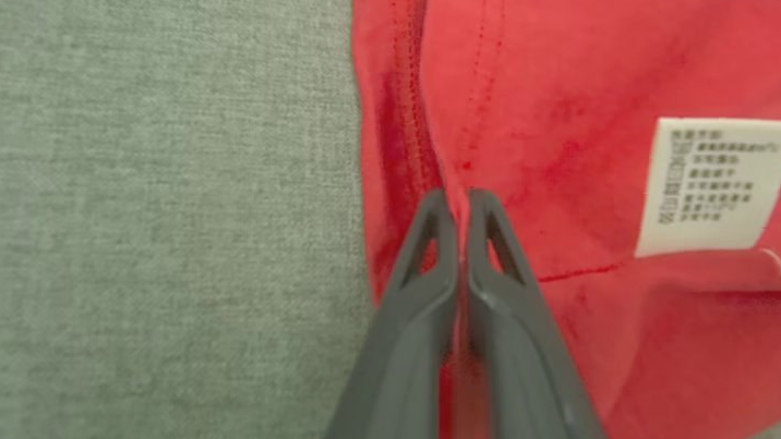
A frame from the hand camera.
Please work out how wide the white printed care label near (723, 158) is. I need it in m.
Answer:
0.029 metres
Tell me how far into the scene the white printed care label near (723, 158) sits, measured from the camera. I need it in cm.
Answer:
10.3 centimetres
